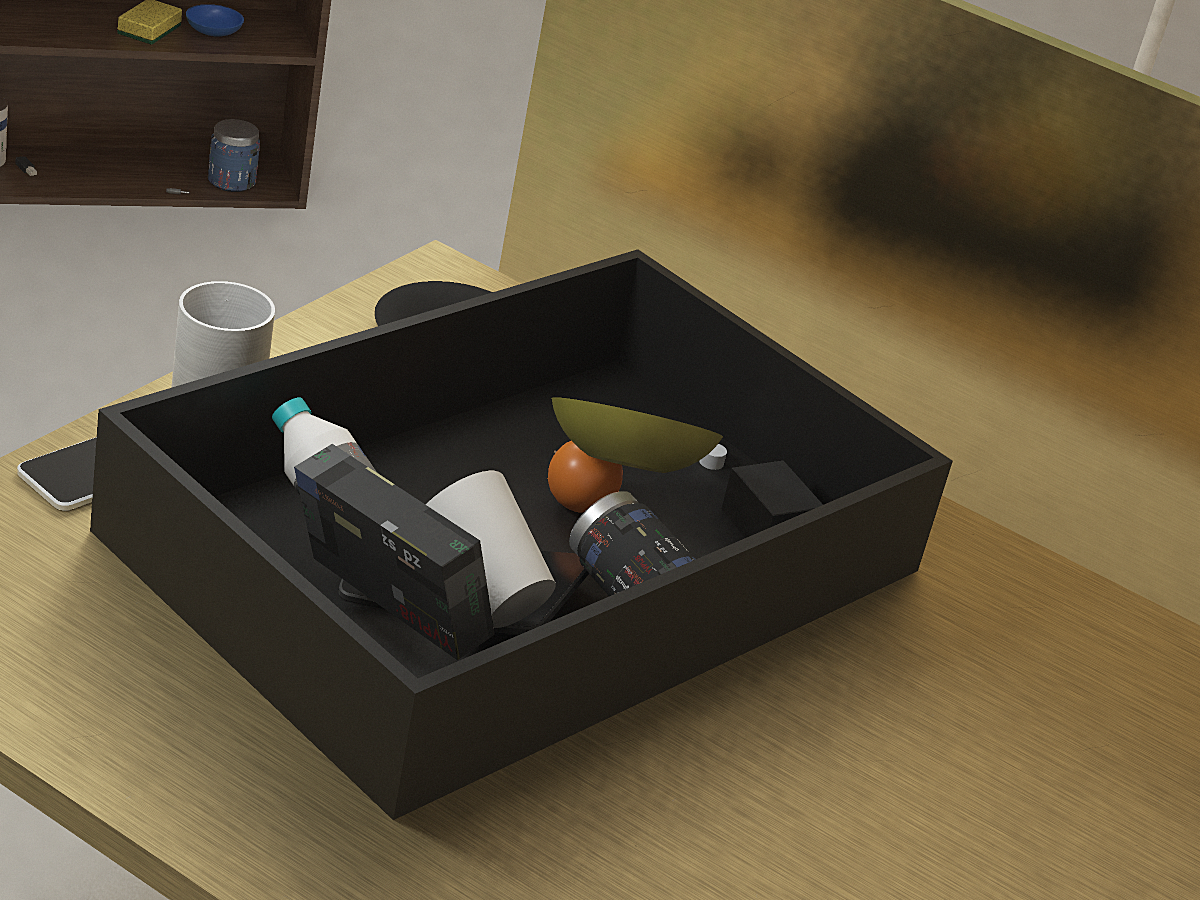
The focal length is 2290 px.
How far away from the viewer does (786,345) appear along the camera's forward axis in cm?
238.0

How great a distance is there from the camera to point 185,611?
5.900 ft

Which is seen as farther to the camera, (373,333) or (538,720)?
(373,333)

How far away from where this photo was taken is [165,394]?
1847 mm

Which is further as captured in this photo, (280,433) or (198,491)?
(280,433)

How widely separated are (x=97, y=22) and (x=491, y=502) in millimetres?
2078

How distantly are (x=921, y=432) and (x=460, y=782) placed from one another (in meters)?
0.81

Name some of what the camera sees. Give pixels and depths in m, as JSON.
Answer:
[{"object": "bowl", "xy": [633, 436], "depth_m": 1.882}, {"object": "cup", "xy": [500, 544], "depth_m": 1.762}]

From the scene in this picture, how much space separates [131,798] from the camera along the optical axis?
5.349 feet

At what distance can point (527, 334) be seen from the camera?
83.69 inches

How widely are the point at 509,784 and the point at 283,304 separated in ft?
6.28

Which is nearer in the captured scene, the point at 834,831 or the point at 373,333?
the point at 834,831

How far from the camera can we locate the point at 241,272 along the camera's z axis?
3576mm

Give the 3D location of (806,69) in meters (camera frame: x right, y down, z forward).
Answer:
(0.202, -0.372, 2.242)

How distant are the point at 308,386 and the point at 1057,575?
0.69m

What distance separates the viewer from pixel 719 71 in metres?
2.30

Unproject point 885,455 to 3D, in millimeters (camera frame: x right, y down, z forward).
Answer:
(251, 5, 2017)

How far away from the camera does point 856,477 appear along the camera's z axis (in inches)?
80.72
